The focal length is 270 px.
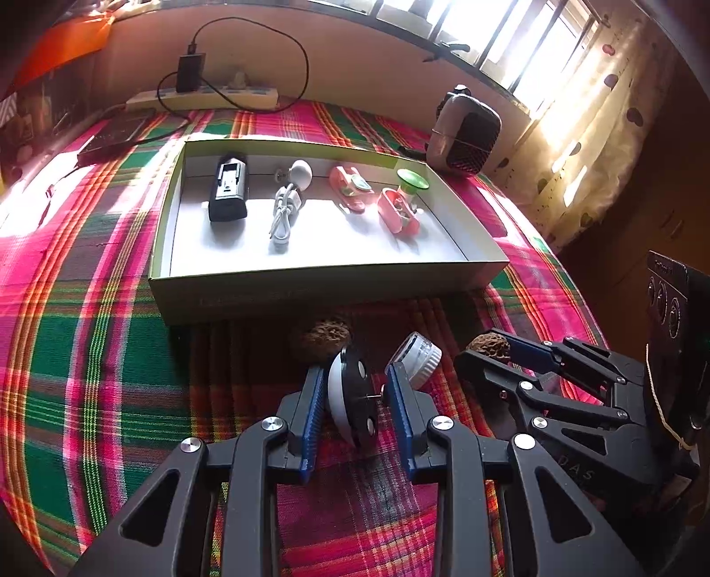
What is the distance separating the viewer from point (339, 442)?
0.115 meters

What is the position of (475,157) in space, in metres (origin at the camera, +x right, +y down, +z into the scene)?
(0.191, -0.228, 0.361)

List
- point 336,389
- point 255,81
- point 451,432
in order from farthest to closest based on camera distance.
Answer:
point 255,81, point 336,389, point 451,432

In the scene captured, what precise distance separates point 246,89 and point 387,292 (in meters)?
0.425

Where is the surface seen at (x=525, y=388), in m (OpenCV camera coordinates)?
(0.086, 0.044, 0.115)

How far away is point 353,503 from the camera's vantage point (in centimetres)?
9.9

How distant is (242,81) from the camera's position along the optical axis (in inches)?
12.34

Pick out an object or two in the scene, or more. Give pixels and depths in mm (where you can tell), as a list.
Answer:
- speaker [670, 302]
- open green-rimmed box [311, 284]: 130 mm
- black-and-white round disc gadget [351, 399]: 101 mm
- white cable [284, 213]
- white round jar [417, 357]: 128 mm

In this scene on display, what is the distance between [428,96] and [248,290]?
62.1 centimetres

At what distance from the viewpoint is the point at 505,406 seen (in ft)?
0.518

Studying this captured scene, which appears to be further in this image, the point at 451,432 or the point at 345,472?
the point at 345,472

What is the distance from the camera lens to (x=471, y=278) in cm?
19.2

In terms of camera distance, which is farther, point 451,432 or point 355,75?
point 355,75

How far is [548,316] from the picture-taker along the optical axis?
9.70 inches

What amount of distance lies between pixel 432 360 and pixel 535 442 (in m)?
0.070

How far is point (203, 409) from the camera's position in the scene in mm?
102

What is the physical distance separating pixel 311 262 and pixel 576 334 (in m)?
0.320

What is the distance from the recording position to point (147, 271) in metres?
0.128
